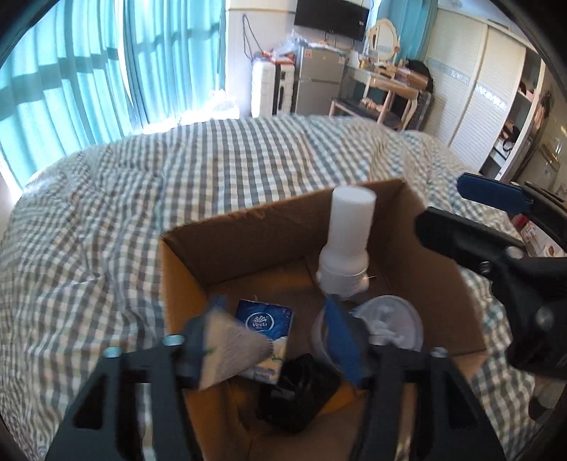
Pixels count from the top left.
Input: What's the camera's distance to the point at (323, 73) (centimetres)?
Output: From where the picture was taken, the point at (323, 73) is about 135.3 centimetres away.
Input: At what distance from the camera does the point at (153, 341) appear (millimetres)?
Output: From where the picture was taken, the point at (153, 341) is about 177 millimetres away.
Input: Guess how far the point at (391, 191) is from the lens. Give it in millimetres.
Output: Looking through the camera, the point at (391, 191) is about 180 millimetres away.
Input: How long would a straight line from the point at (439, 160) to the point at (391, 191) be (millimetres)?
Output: The distance of the point at (439, 160) from the point at (391, 191) is about 438 millimetres.
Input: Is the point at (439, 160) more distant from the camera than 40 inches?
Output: no
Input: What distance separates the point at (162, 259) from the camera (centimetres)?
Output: The camera is separated from the point at (162, 259) by 12.3 centimetres.
